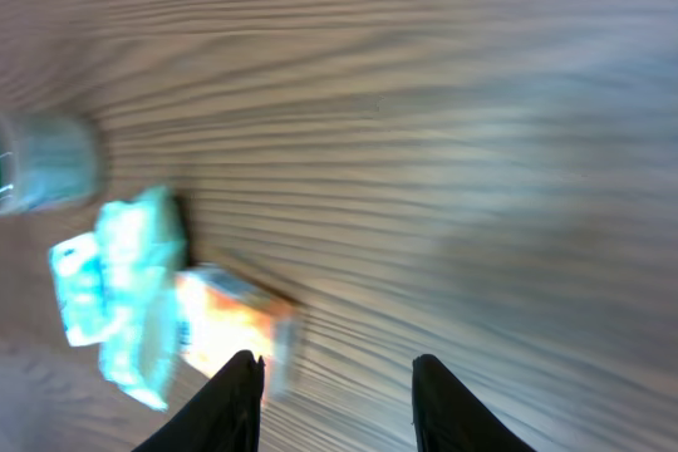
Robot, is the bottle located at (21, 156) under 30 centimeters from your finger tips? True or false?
true
